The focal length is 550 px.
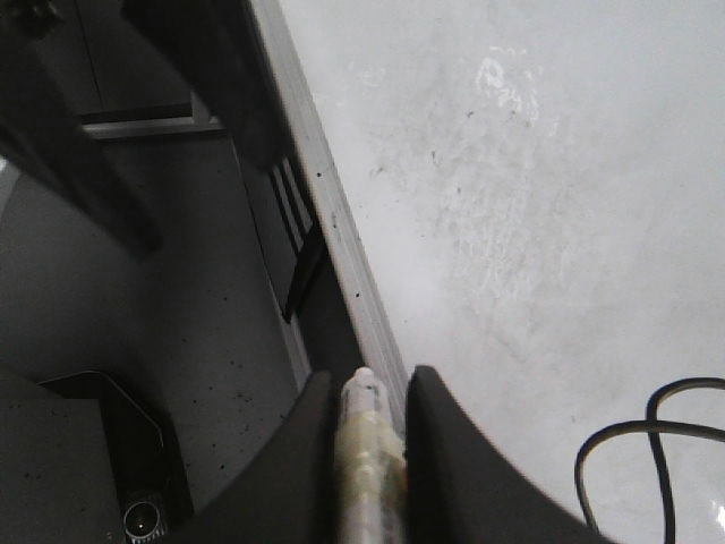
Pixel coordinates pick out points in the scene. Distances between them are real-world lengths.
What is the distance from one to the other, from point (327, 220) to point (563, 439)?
16.4 centimetres

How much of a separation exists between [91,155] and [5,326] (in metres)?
1.106

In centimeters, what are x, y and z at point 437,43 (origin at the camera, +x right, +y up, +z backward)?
(3.8, 11.6, -29.8)

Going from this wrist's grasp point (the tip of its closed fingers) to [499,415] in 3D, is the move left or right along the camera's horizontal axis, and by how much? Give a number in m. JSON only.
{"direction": "right", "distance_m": 0.059}

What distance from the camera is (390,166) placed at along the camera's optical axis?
303 mm

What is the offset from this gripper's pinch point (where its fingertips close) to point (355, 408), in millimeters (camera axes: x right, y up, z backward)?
(-3, 3, 9)

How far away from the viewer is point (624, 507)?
0.219 m

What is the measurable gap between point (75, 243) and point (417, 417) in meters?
1.186

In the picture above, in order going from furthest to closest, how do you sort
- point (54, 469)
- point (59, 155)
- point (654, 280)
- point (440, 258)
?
point (54, 469), point (440, 258), point (654, 280), point (59, 155)

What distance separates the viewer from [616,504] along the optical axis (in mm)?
221

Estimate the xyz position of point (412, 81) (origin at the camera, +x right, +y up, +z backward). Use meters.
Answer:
(0.025, 0.098, -0.303)

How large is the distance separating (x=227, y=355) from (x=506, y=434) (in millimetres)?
907

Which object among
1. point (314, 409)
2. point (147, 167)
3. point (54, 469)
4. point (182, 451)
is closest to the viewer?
point (314, 409)

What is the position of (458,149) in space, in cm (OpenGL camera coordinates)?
(4.6, 5.6, -28.2)

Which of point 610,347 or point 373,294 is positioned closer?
point 610,347

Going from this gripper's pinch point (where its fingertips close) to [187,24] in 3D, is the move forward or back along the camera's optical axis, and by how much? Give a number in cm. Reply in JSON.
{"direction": "forward", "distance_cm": 3.0}

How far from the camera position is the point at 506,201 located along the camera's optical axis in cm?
26.4

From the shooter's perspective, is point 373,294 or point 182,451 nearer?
point 373,294

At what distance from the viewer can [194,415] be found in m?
1.034

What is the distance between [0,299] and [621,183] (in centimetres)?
115.5

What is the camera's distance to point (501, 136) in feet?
0.886

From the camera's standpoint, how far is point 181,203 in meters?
1.184

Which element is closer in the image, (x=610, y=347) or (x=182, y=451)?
(x=610, y=347)

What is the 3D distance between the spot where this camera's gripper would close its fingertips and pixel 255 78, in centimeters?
9.7

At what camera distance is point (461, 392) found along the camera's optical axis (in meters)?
0.262

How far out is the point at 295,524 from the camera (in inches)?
2.51

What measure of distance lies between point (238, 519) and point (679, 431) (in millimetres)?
202
